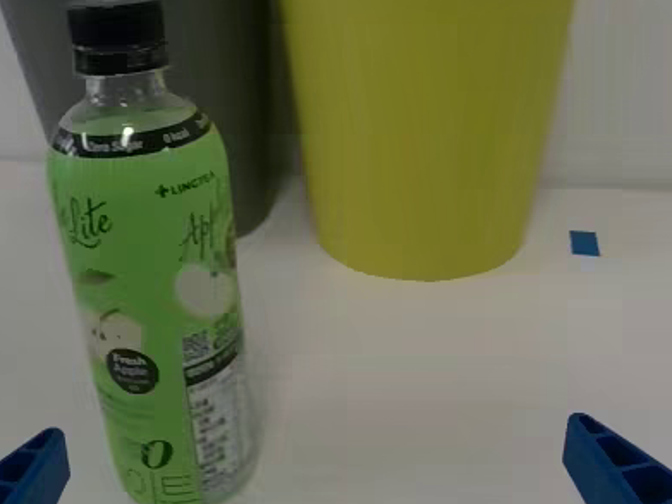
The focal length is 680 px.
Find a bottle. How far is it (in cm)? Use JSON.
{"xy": [140, 196], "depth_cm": 21.8}
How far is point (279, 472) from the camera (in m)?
0.31
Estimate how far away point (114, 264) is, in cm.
22.8
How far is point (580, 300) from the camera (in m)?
0.42
